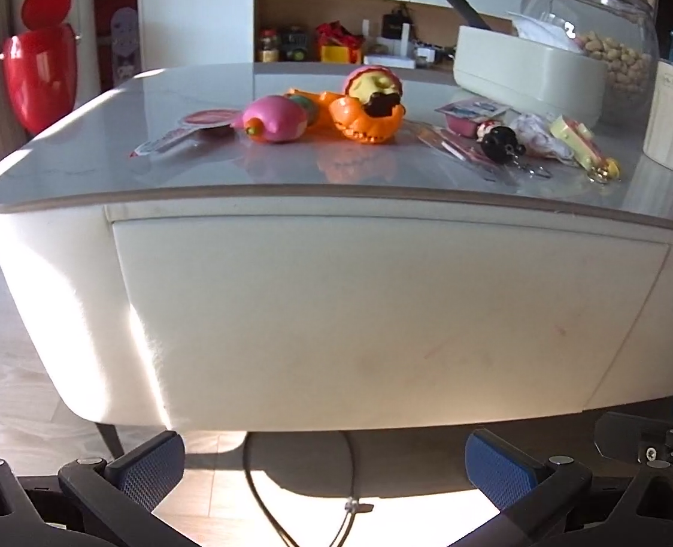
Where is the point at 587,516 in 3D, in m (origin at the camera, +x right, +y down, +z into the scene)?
(0.055, 0.050, 0.076)

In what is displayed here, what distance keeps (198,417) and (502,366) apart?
28.5cm

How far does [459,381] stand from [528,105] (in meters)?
0.360

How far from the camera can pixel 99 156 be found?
0.326m

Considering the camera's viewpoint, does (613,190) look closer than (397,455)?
Yes

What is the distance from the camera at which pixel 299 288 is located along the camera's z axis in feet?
1.040

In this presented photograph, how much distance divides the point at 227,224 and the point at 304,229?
0.164 feet

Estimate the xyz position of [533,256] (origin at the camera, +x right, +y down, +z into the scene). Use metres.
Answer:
(0.148, -0.016, 0.318)

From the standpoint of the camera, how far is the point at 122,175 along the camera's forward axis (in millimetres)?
288

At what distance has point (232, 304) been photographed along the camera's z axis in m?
0.321

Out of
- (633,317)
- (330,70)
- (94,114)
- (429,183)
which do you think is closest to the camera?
(429,183)

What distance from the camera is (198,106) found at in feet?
1.482

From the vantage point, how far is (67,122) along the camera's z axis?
436 millimetres

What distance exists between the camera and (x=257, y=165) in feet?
0.988

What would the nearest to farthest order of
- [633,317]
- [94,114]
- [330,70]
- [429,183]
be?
[429,183] < [633,317] < [94,114] < [330,70]

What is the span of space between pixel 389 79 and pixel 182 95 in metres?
0.276

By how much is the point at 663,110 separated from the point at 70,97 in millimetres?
1622

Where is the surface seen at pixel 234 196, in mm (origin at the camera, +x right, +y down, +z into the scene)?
(-63, -49, 276)

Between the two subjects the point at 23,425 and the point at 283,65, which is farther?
the point at 283,65

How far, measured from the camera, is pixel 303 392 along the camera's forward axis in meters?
0.381

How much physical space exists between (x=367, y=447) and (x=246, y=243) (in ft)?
1.266

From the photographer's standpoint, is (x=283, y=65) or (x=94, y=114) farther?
(x=283, y=65)

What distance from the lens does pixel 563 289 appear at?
0.338m
